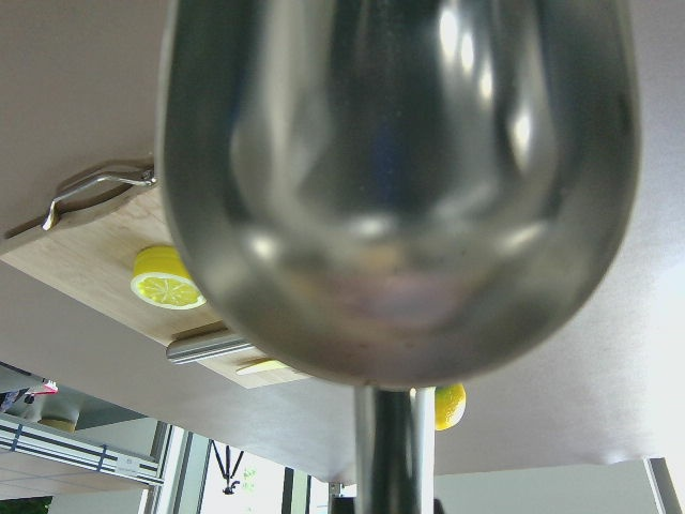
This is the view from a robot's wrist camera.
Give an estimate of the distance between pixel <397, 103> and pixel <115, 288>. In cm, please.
Roughly 38.1 cm

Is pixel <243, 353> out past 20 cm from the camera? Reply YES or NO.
YES

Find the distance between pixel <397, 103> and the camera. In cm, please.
Roughly 11.2 cm

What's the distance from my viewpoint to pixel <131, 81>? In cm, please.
Roughly 27.4 cm

